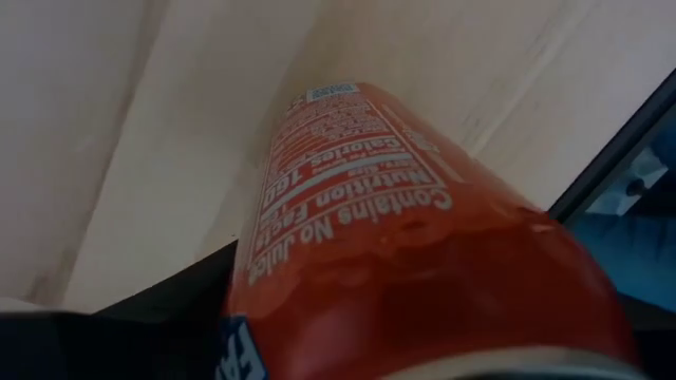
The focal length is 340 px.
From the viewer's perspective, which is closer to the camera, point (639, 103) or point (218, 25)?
point (218, 25)

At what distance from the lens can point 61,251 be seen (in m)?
0.155

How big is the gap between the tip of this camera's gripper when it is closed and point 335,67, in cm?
7.7

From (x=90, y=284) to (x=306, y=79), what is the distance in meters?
0.144

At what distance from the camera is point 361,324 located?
0.144ft

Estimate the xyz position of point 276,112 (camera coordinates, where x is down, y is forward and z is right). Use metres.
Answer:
(-0.034, 0.142, -0.027)

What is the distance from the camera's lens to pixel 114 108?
13.1cm

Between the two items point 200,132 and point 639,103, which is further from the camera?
point 639,103

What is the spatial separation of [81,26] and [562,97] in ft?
0.659

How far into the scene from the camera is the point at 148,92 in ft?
0.429

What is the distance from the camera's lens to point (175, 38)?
124mm

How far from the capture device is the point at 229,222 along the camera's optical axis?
162 mm

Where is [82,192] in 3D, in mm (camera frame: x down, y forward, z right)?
(0, 144, -110)

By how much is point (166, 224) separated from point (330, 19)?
0.375 ft

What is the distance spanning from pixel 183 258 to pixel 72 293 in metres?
0.057

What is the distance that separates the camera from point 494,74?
5.91 inches

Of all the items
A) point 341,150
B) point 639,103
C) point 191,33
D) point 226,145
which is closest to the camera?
point 341,150

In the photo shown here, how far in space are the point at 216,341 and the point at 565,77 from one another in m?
0.177

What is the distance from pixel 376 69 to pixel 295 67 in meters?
0.033

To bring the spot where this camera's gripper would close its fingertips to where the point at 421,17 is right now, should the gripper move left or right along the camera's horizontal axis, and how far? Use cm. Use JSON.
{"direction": "right", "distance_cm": 2.2}

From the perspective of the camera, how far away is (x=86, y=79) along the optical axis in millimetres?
125

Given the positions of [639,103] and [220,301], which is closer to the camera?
[220,301]

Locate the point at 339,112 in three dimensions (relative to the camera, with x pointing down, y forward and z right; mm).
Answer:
(-23, 98, 0)

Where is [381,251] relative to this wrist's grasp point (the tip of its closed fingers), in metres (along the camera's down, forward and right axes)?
(-0.011, -0.060, -0.004)

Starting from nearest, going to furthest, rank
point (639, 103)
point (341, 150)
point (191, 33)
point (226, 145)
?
point (341, 150)
point (191, 33)
point (226, 145)
point (639, 103)

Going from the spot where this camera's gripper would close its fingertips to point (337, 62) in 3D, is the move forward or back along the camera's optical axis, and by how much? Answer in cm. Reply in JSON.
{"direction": "forward", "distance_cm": 2.8}

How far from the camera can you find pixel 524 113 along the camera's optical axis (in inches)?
6.35
